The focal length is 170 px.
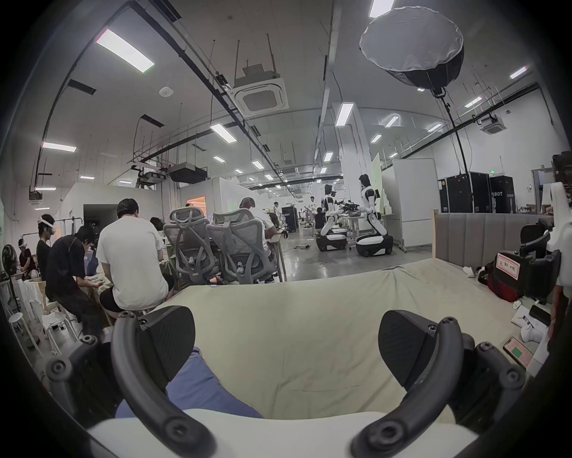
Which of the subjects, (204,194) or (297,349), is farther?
(204,194)

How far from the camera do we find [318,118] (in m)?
5.854

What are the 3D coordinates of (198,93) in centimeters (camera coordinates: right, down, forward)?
(-259.7, -404.3, 350.3)

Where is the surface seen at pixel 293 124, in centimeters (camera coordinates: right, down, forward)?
(30.7, -439.3, 620.2)

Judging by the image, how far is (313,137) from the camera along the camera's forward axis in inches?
272.53

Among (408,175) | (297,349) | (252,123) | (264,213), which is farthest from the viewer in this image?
(252,123)

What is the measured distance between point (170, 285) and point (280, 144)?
7769 mm

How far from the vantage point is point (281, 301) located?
85.8 centimetres

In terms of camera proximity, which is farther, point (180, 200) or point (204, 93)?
point (180, 200)

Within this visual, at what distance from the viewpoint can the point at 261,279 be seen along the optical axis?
1578 mm

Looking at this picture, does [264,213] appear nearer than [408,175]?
Yes

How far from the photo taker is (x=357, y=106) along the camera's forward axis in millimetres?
5016

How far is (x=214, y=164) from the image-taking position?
23.724ft

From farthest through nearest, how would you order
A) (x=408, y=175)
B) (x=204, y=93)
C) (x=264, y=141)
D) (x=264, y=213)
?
(x=264, y=141) → (x=204, y=93) → (x=408, y=175) → (x=264, y=213)

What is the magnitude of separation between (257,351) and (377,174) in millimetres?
4067

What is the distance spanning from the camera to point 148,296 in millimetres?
847

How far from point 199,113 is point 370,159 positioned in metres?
6.217

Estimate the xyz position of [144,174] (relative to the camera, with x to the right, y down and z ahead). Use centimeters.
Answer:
(-578.2, -224.7, 510.8)

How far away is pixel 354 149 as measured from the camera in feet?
17.800

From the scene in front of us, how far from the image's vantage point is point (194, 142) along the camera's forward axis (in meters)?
6.099

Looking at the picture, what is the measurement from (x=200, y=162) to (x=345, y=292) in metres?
7.953

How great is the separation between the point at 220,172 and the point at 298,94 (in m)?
5.026

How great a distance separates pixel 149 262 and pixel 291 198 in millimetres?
7361
